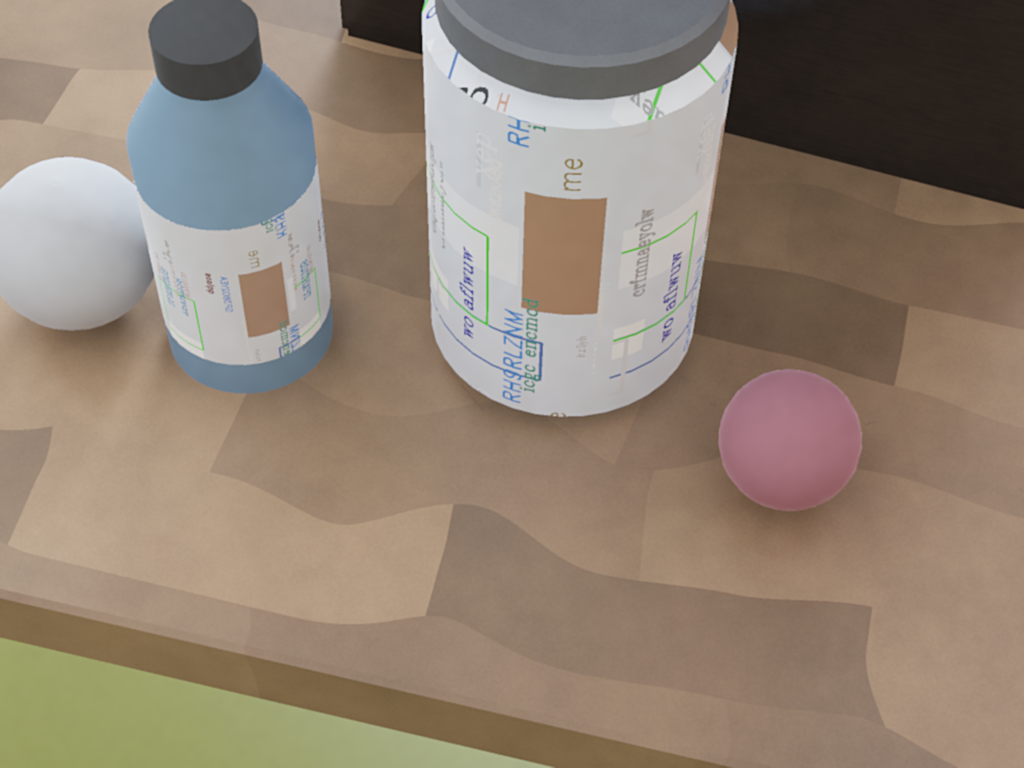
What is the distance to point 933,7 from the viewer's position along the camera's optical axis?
564 millimetres

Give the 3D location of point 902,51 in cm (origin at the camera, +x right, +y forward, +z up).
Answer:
(13.1, 58.2, 11.2)

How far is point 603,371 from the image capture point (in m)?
0.53

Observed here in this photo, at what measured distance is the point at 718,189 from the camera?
61.9cm

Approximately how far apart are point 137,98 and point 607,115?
256mm

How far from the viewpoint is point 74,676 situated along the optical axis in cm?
132.3

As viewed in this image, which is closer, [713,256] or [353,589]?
[353,589]

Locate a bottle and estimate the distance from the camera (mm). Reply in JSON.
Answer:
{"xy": [230, 202], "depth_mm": 490}

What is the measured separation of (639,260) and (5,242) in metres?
0.20

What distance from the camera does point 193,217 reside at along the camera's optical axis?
0.49 meters

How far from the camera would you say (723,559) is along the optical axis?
522mm

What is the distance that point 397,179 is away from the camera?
2.031 ft

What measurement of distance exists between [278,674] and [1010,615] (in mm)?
217

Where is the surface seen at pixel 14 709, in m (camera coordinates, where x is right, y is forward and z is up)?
(-0.375, 1.305, -0.245)

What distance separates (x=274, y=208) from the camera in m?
0.50

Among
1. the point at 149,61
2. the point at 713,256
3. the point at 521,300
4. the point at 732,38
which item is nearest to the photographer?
the point at 732,38

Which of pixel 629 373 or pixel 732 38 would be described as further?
pixel 629 373

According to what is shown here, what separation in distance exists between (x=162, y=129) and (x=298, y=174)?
41 millimetres
